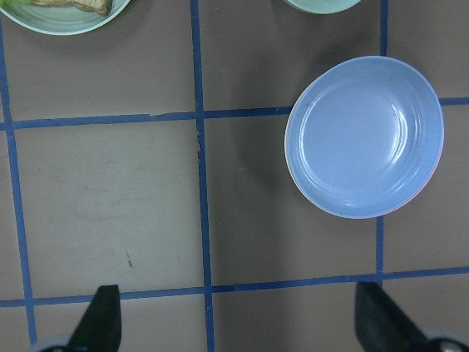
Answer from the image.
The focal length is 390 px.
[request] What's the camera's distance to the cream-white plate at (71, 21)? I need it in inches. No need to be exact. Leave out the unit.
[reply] 19
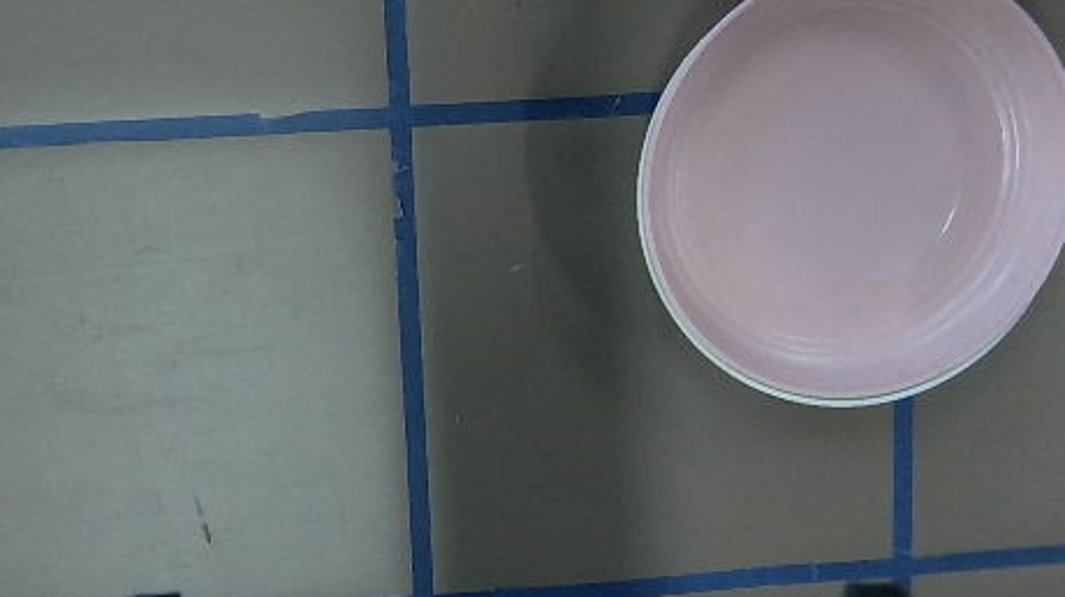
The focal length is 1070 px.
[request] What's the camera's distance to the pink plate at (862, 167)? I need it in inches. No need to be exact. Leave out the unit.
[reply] 20
